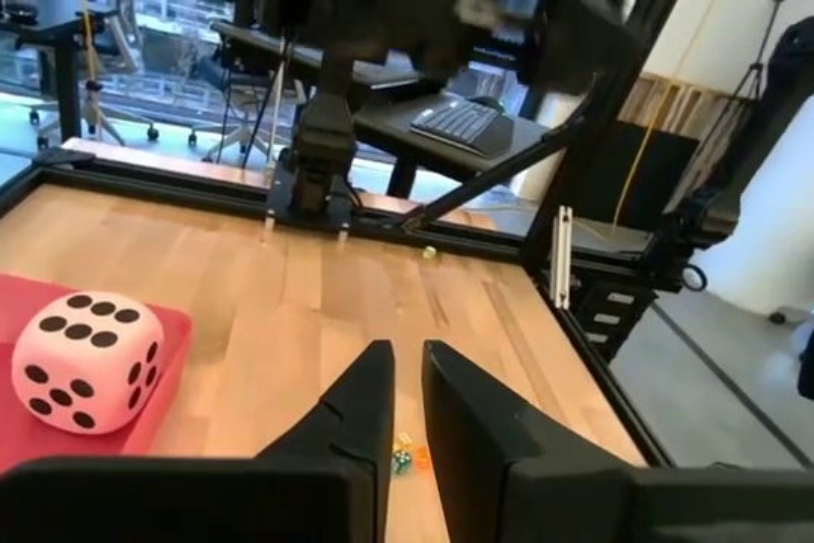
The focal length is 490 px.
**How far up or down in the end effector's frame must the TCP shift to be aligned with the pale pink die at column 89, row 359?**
down: 4.3in

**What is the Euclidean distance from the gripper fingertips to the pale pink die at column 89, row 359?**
11.4in

